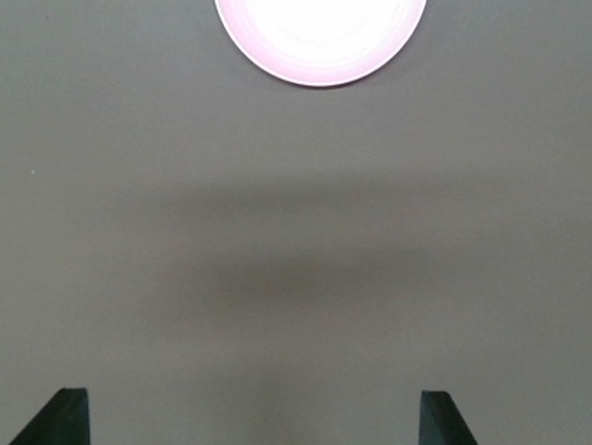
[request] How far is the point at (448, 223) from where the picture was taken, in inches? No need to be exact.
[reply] 23 in.
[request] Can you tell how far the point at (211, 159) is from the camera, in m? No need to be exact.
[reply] 0.57 m.
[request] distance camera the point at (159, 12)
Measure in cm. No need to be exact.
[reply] 53 cm.
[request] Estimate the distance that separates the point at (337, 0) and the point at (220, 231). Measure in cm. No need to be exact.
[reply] 26 cm.
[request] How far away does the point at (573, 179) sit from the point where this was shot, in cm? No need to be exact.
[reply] 56 cm.
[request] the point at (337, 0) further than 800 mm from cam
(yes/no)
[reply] No.
